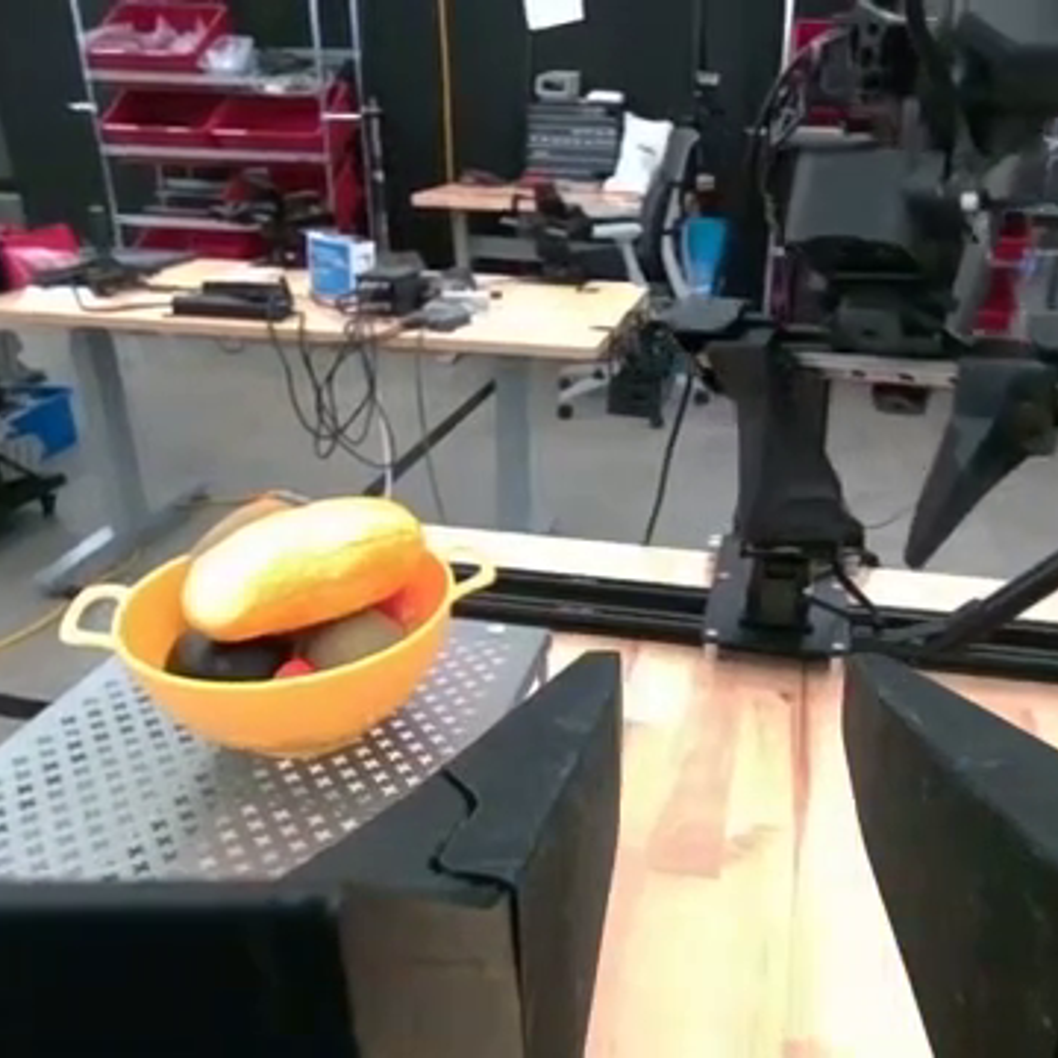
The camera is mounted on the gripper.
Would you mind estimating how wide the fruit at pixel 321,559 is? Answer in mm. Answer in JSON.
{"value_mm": 52}
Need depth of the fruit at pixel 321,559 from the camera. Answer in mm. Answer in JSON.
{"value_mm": 422}
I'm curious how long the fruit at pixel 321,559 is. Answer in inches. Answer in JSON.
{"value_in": 4}
